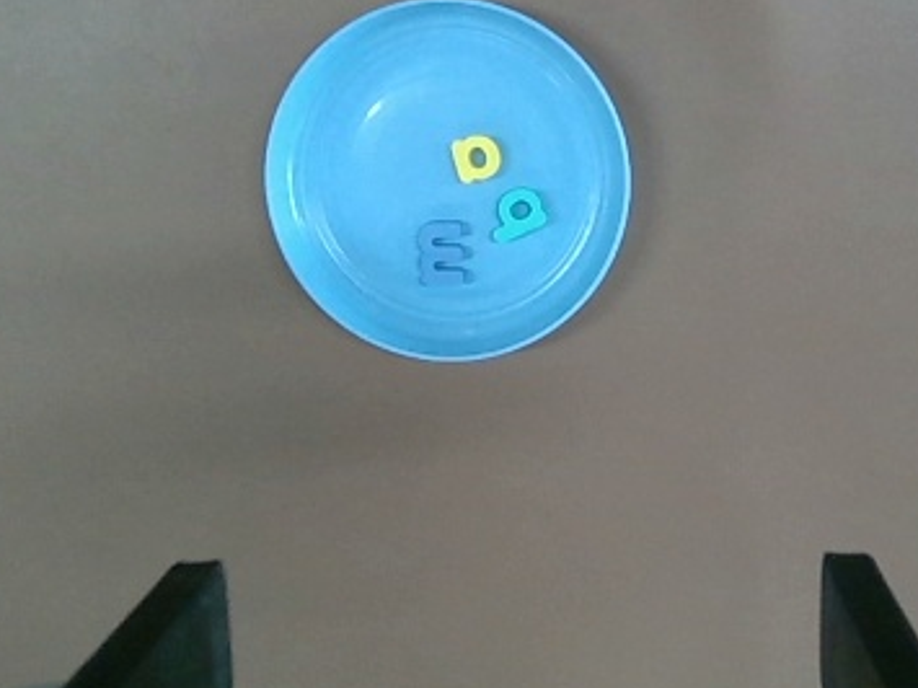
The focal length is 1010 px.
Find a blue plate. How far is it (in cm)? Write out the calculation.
Location: (448, 159)
Endpoints: (318, 49), (577, 308)
Apparent size = sqrt((577 - 318)^2 + (308 - 49)^2) = 366 px
Real size: about 19.8 cm
Depth = focal length * real size / apparent size = 1010 * 19.8 / 366 = 54.6 cm
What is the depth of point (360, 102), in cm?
55.2
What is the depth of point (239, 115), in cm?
56.3
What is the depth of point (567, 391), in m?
0.581
